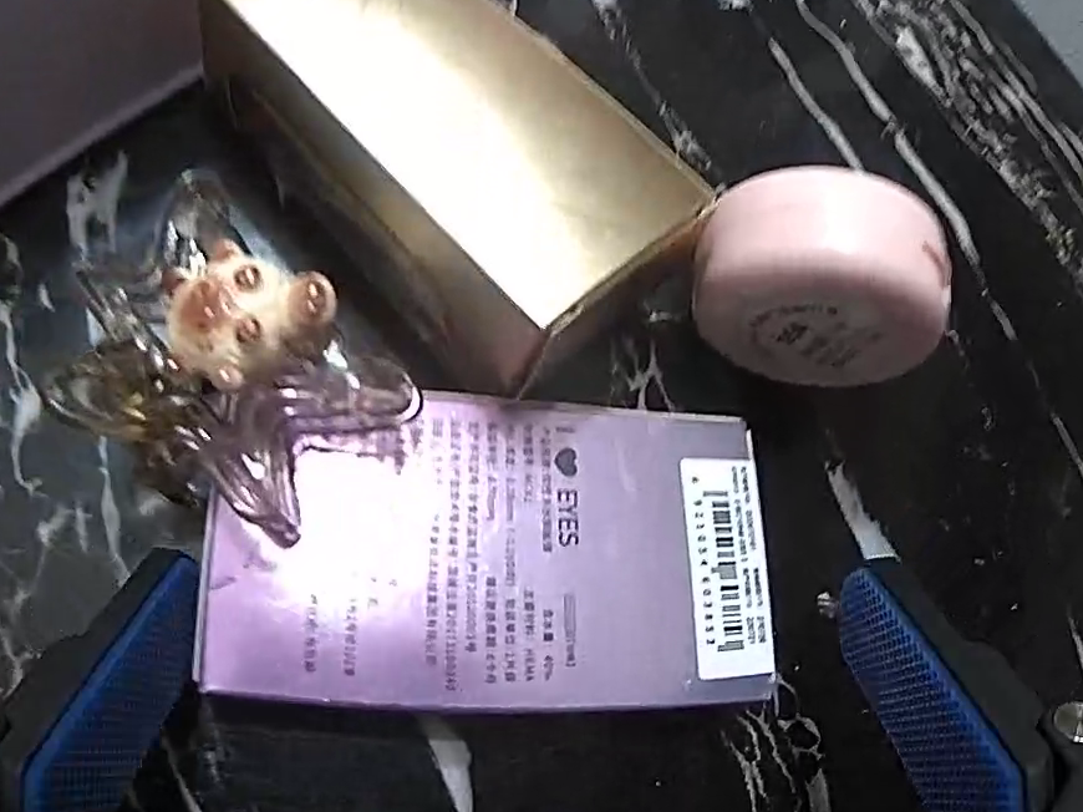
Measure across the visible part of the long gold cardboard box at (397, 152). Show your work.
Physical size ~ 5.4 cm
Endpoints: (319, 224), (532, 29)
Apparent size = sqrt((532 - 319)**2 + (224 - 29)**2) = 289 px
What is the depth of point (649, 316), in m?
0.157
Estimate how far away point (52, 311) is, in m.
0.129
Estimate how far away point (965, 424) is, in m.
0.166
